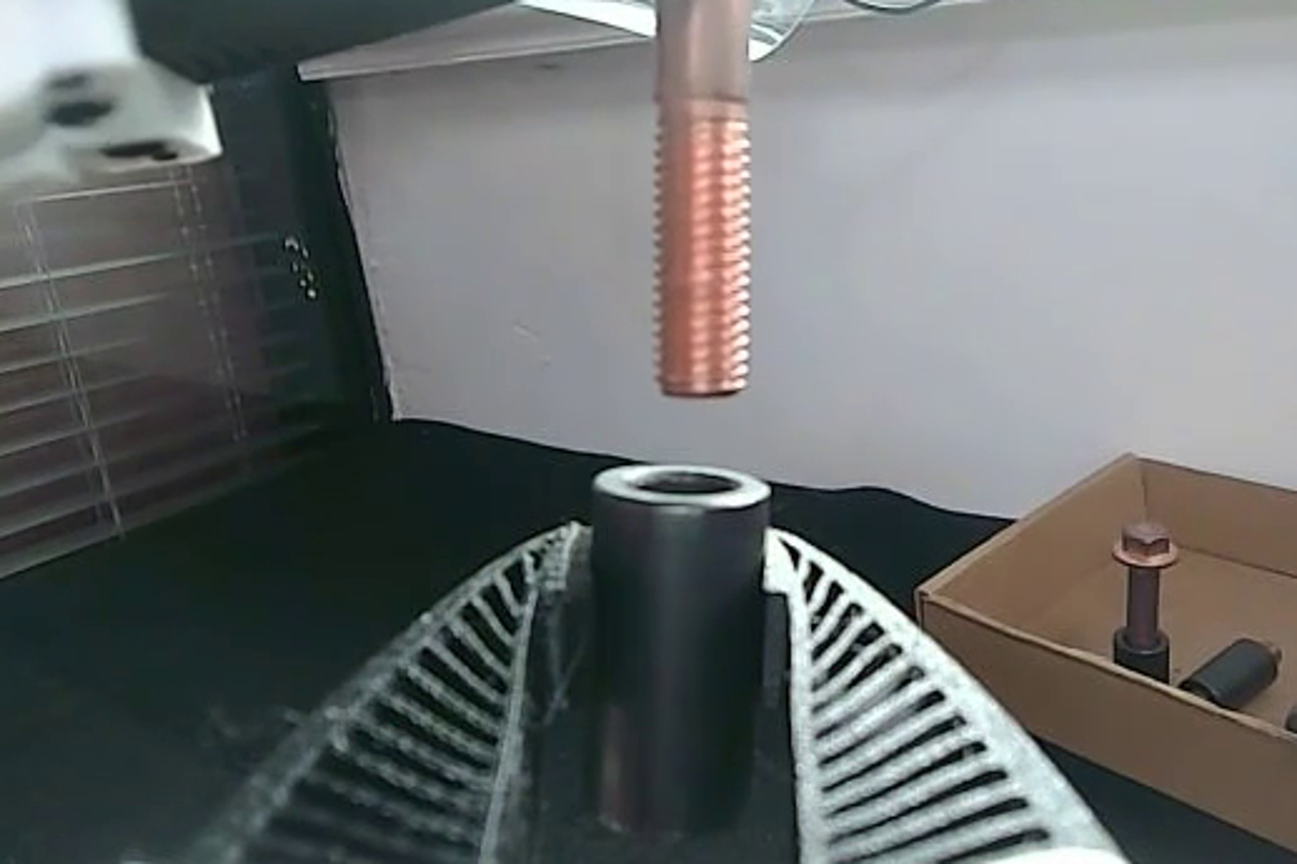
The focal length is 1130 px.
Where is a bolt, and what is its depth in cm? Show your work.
Pixel: (704, 161)
Endpoints: (657, 154), (749, 154)
Span in pixels = 749 − 657 = 92 px
True span ≈ 1.0 cm
Depth = focal length × true span ÷ span in pixels = 1130 × 1.0 ÷ 92 = 12.3 cm
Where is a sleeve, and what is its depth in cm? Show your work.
Pixel: (682, 662)
Endpoints: (681, 467), (681, 835)
Span in pixels = 835 − 467 = 368 px
True span ≈ 4.2 cm
Depth = focal length × true span ÷ span in pixels = 1130 × 4.2 ÷ 368 = 12.9 cm
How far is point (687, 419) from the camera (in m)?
0.765
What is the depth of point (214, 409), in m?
0.830
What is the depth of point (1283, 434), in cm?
54.7
